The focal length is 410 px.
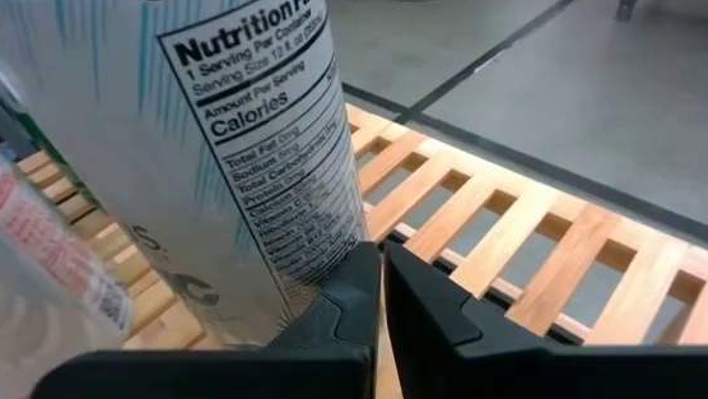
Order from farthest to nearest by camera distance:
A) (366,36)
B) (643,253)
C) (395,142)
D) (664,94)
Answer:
1. (366,36)
2. (664,94)
3. (395,142)
4. (643,253)

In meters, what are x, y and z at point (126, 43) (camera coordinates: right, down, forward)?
(-0.035, -0.024, 0.062)

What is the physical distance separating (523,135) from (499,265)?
68.60 inches

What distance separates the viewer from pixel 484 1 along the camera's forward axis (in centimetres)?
274.8

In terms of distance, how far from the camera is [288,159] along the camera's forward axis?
0.085 meters

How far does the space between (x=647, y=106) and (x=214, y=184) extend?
2167 millimetres

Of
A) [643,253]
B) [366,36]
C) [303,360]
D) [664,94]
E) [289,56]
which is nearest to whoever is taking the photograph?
[303,360]

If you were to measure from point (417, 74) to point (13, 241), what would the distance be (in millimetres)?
2265

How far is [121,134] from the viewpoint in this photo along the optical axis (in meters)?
0.071

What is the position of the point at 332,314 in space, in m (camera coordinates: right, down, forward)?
(-0.004, 0.019, 0.068)

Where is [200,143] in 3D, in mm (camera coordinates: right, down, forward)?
(-28, -10, 74)

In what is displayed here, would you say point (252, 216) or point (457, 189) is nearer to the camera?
point (252, 216)

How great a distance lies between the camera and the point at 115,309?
16.7 centimetres

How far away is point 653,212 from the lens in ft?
4.585

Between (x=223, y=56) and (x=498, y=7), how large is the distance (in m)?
3.031

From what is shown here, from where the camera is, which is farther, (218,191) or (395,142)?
(395,142)

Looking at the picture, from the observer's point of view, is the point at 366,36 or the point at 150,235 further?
the point at 366,36

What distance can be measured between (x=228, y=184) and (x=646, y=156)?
1889 millimetres

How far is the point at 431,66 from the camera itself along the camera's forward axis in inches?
89.27

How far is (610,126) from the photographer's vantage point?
5.647ft

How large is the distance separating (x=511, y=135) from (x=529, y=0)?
1.420 meters

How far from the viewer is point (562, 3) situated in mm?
2571

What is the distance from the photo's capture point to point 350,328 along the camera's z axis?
0.064 meters
